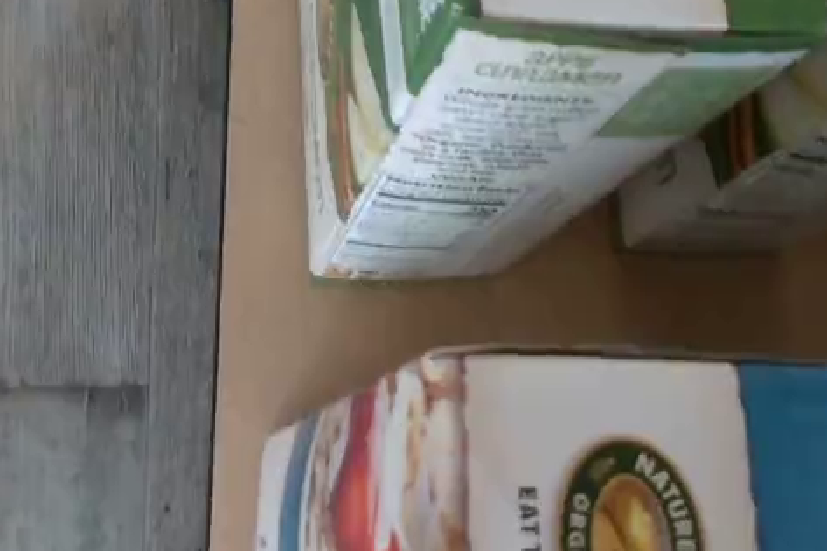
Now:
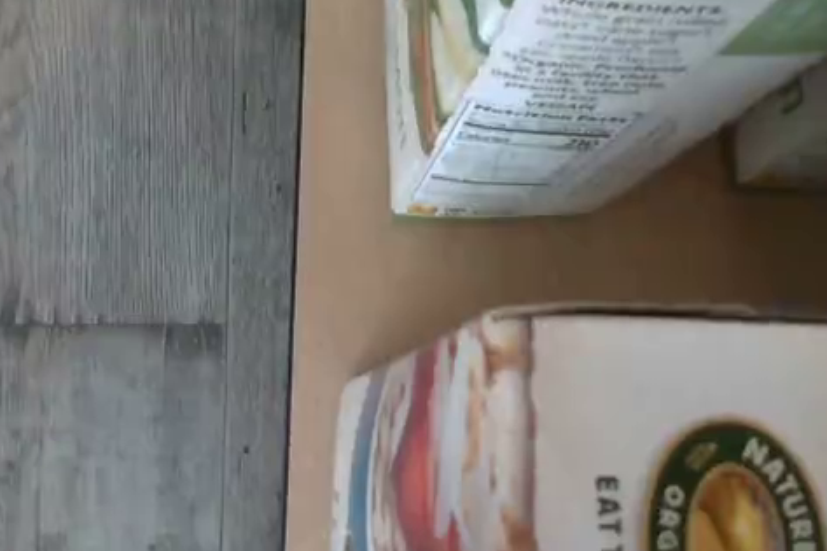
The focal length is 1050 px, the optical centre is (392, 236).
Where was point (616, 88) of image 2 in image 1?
[508, 164]
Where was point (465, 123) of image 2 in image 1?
[379, 193]
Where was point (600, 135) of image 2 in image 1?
[498, 204]
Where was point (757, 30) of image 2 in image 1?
[624, 117]
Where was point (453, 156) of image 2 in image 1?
[368, 223]
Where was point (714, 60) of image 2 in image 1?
[590, 141]
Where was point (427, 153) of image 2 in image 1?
[344, 219]
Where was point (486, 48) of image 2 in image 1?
[397, 128]
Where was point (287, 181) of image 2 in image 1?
[208, 246]
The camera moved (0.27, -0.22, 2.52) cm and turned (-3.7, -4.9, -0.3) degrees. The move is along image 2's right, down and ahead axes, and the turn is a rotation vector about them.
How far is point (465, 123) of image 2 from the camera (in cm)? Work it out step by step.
In image 1: (379, 193)
Lens distortion: small
Without the rotation = (379, 193) rotated by (3.7, 4.9, 0.3) degrees = (470, 125)
Shift in x = 470 - 465 = 5 px, too small to triangulate
Depth by eye: about 22.5 cm
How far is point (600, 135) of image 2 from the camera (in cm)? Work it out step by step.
In image 1: (498, 204)
Lens distortion: small
Without the rotation = (498, 204) rotated by (3.7, 4.9, 0.3) degrees = (591, 136)
Shift in x = 591 - 600 = -9 px, too small to triangulate
Depth by eye: about 23.0 cm
